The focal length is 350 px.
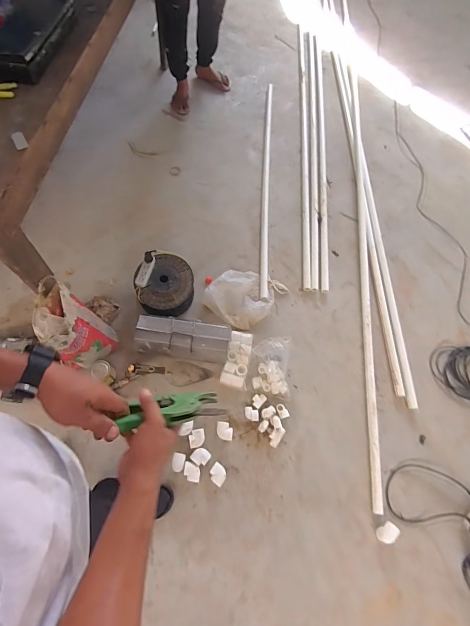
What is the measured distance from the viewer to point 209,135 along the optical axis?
195.3cm

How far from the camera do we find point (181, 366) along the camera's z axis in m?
1.44

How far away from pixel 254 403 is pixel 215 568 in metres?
0.53

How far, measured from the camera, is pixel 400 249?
1.75m

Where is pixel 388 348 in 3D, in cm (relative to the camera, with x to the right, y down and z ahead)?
(61.5, 12.3, 157.4)

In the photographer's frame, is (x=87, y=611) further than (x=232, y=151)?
No

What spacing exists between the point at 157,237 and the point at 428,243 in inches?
52.28

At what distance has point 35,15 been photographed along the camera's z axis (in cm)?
93.3

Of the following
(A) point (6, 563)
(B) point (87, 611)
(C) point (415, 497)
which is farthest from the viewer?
(C) point (415, 497)

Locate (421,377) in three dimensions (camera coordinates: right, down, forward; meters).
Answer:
(0.722, 0.232, 1.543)

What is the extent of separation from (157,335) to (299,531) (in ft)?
2.70

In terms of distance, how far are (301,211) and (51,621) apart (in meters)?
1.69

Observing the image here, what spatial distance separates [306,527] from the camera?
52.79 inches

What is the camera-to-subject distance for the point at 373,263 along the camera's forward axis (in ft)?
5.54

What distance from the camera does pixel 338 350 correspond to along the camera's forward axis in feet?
5.12

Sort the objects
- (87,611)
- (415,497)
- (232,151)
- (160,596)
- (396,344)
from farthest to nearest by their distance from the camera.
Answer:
(232,151)
(396,344)
(415,497)
(160,596)
(87,611)

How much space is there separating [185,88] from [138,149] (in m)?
0.50

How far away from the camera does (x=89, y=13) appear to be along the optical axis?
1.05 metres

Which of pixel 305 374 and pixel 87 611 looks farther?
pixel 305 374

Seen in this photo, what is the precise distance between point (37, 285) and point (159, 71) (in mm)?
1811

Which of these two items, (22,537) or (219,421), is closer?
(22,537)

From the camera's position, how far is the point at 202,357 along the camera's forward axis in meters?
1.41

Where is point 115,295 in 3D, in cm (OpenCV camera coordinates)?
(-53.9, -9.3, 151.5)
